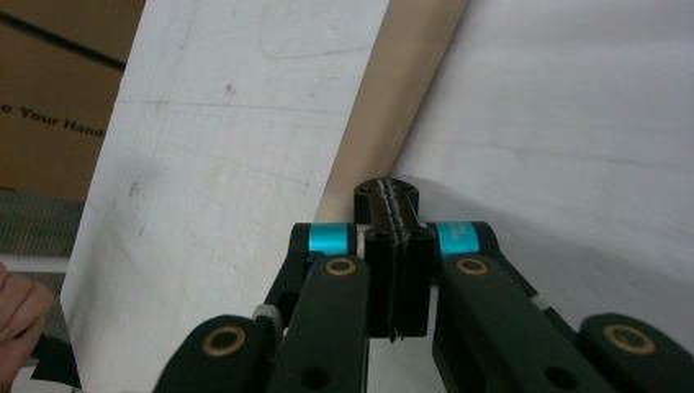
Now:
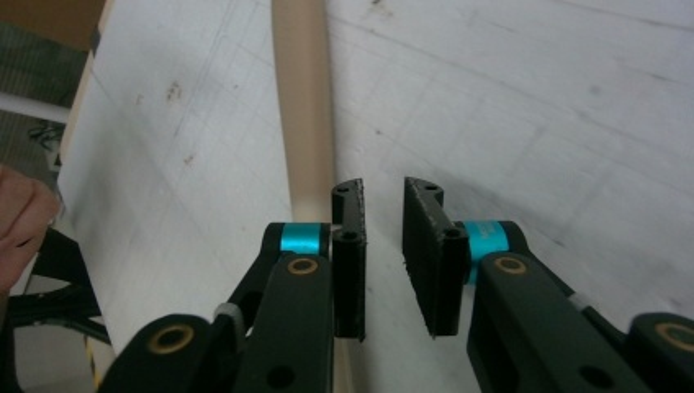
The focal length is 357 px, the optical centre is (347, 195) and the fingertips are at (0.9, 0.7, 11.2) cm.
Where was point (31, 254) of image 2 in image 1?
[29, 350]
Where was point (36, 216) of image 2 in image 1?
[33, 307]
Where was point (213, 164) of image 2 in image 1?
[154, 228]
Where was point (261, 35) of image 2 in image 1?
[178, 130]
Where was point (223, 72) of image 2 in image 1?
[159, 163]
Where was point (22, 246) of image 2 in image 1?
[19, 337]
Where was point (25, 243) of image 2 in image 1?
[22, 333]
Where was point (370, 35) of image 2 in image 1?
[227, 107]
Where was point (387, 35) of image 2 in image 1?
[234, 104]
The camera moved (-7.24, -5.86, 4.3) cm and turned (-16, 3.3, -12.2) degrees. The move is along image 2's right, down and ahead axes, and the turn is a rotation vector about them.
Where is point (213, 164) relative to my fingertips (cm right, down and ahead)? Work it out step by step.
Match in image 1: (154, 228)
Lens distortion: small
With the camera's turn undone = (154, 228) rotated by (16, -3.3, 12.2) degrees = (128, 80)
Shift in x = 128 − 213 = -85 px
Pixels from centre = 128 − 347 = -219 px
Depth = (focal length × move right − pixels from centre × move ahead) ÷ shift = (357 × (-7.24) − (-219) × 4.3) ÷ (-85) = (-2584.68 − (-941.7)) ÷ (-85) = -1642.98 ÷ (-85) = 19.3 cm
Right of the camera = (x − centre x) × depth ÷ focal length = (213 − 347) × 19.3 ÷ 357 = -7.2 cm
Down from the camera = (y − centre y) × depth ÷ focal length = (164 − 195) × 19.3 ÷ 357 = -1.7 cm
From the fingertips = (right, down, depth) − fingertips = (-7.2, -1.7, 19.3) − (0.9, 0.7, 11.2) = (-8.1, -2.4, 8.1) cm
Is that point where the fingertips would close? no
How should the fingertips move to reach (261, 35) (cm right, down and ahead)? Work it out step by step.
Match in image 1: (178, 130)
Lens distortion: small
With the camera's turn undone = (178, 130) rotated by (16, -3.3, 12.2) degrees = (163, -29)
Shift in x = 163 − 261 = -98 px
Pixels from centre = 163 − 347 = -184 px
Depth = (focal length × move right − pixels from centre × move ahead) ÷ shift = (357 × (-7.24) − (-184) × 4.3) ÷ (-98) = (-2584.68 − (-791.2)) ÷ (-98) = -1793.48 ÷ (-98) = 18.3 cm
Right of the camera = (x − centre x) × depth ÷ focal length = (261 − 347) × 18.3 ÷ 357 = -4.4 cm
Down from the camera = (y − centre y) × depth ÷ focal length = (35 − 195) × 18.3 ÷ 357 = -8.2 cm
From the fingertips = (right, down, depth) − fingertips = (-4.4, -8.2, 18.3) − (0.9, 0.7, 11.2) = (-5.3, -8.9, 7.1) cm
Is that point where the fingertips would close? no
